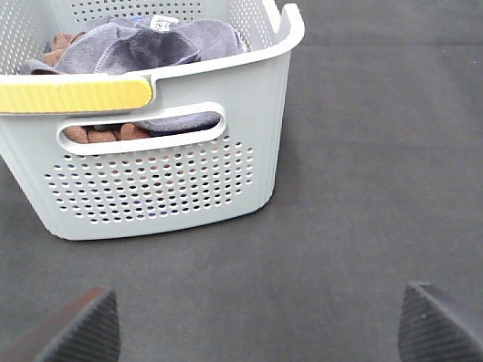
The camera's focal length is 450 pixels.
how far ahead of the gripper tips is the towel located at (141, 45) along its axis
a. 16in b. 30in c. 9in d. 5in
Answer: a.
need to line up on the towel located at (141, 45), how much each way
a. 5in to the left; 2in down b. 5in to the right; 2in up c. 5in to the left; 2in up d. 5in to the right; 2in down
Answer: c.
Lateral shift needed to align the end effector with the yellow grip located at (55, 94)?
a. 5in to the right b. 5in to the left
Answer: b.
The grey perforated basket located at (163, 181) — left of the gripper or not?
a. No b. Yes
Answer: b.
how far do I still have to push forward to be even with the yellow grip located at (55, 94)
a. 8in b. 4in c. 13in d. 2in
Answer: a.
